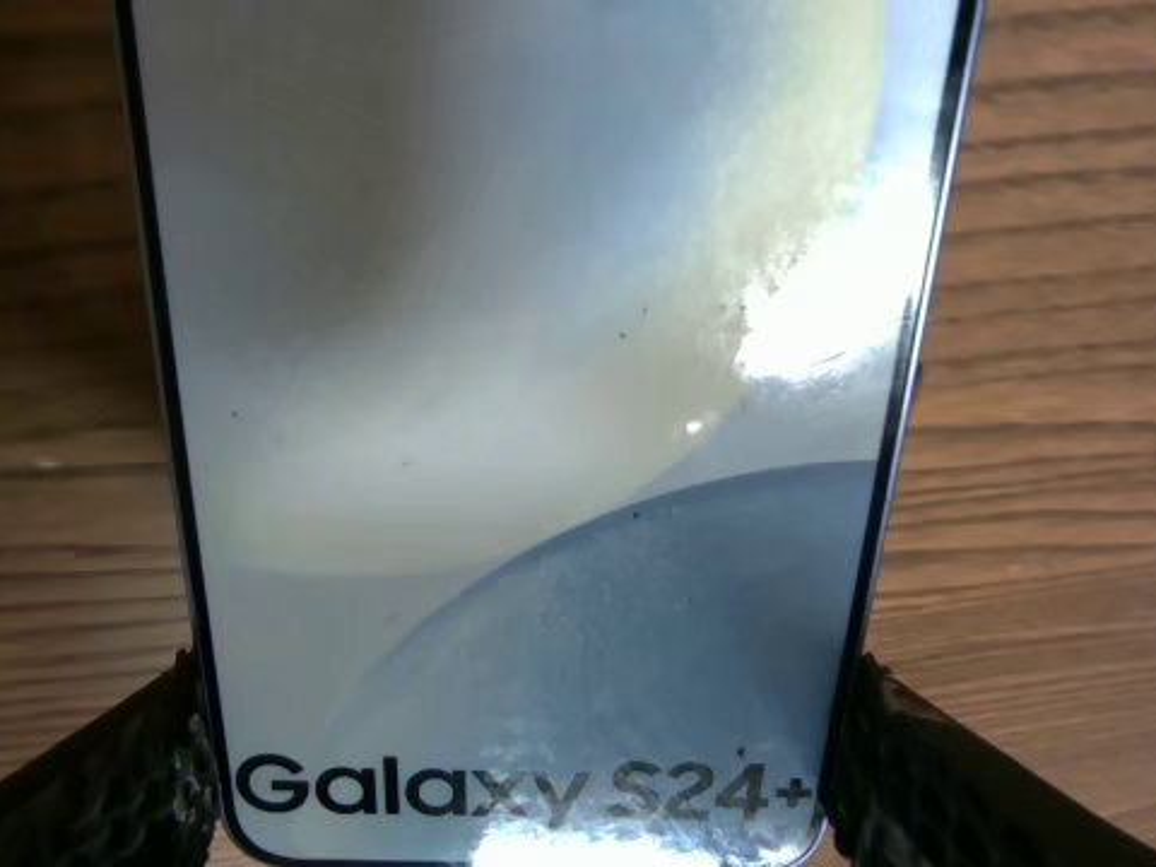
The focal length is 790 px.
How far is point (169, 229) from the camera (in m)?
0.066
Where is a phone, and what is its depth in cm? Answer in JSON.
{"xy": [540, 227], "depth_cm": 6.7}
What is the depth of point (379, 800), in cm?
8.8
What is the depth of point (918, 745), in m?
0.077
